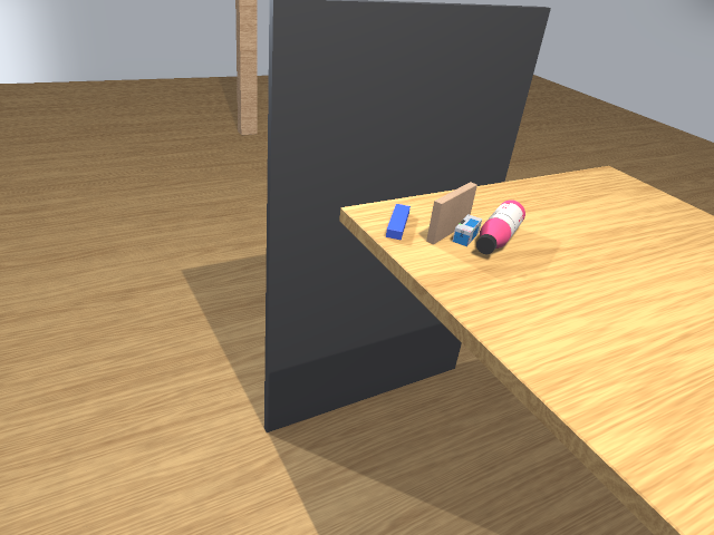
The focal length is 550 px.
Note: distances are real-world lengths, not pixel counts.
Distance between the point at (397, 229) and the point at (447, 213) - 9 cm
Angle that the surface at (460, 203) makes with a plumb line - 0 degrees
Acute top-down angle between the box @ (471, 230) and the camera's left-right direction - 60 degrees
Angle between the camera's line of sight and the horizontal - 33 degrees
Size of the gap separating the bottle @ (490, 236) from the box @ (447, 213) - 4 cm
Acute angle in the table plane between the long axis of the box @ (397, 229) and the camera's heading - 9 degrees
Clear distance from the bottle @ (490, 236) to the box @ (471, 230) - 1 cm
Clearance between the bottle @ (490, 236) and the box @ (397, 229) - 12 cm
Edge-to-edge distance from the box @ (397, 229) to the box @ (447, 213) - 4 cm
